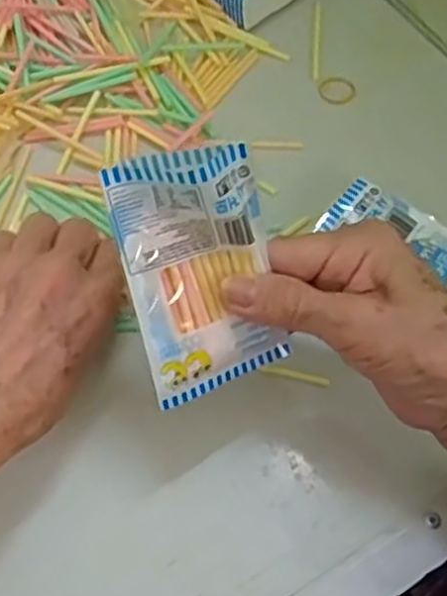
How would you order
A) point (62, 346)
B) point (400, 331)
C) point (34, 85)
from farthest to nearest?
point (34, 85) → point (62, 346) → point (400, 331)

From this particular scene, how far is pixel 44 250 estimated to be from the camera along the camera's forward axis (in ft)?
1.152

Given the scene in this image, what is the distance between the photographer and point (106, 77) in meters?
0.467

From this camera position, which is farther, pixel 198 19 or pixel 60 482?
pixel 198 19

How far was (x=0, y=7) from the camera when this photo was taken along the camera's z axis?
47.1 centimetres

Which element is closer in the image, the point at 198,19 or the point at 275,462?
the point at 275,462

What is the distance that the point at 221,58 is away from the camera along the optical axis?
0.475 meters

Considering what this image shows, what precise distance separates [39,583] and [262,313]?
165 millimetres

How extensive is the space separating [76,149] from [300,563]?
0.260 meters

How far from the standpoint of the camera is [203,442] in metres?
0.370

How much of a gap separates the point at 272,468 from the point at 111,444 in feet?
0.254

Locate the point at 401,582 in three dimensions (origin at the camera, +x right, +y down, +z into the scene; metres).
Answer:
(0.079, 0.126, 0.343)

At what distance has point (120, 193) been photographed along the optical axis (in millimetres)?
288

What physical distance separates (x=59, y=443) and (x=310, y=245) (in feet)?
0.519

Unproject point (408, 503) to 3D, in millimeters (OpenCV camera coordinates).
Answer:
(86, 95, 358)

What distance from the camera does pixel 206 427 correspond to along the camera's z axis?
37.2cm

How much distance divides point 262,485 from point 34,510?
10.8cm

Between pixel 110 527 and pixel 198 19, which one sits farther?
pixel 198 19

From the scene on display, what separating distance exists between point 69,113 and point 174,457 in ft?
0.737

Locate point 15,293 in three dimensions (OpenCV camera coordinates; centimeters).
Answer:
(-9.0, -0.2, 32.8)

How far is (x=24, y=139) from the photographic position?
1.500 ft

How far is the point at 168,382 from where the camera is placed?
0.316 m

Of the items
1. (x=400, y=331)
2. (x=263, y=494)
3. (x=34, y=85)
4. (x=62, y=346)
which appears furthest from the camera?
(x=34, y=85)
